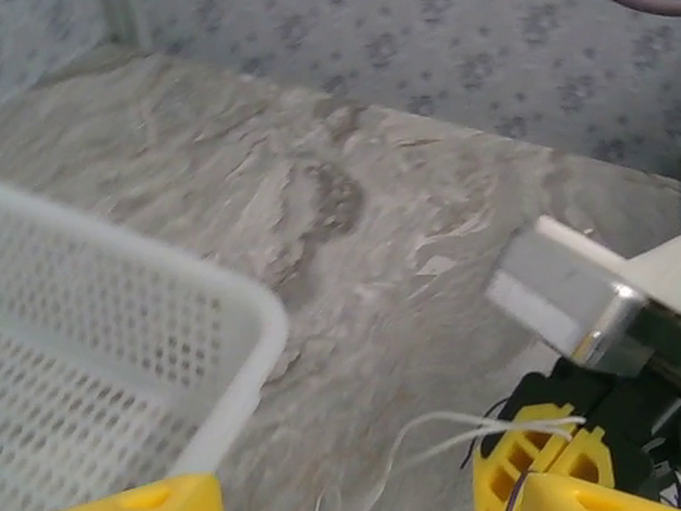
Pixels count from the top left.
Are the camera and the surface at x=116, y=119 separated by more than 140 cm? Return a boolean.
False
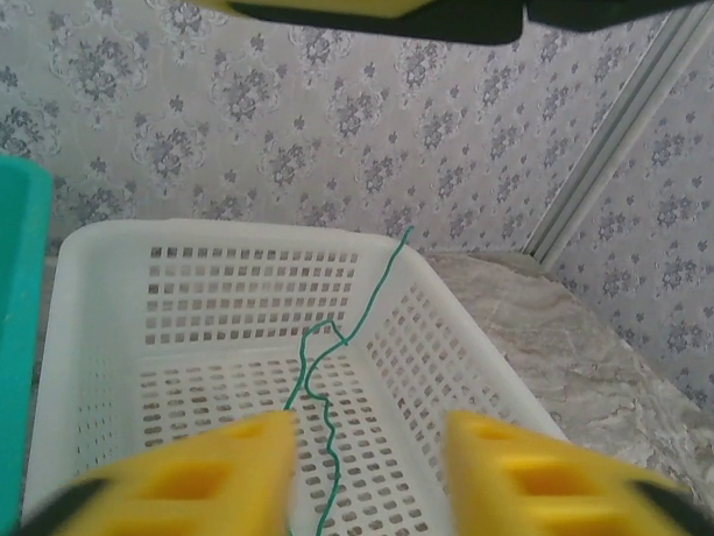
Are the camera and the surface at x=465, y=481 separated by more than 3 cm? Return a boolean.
True
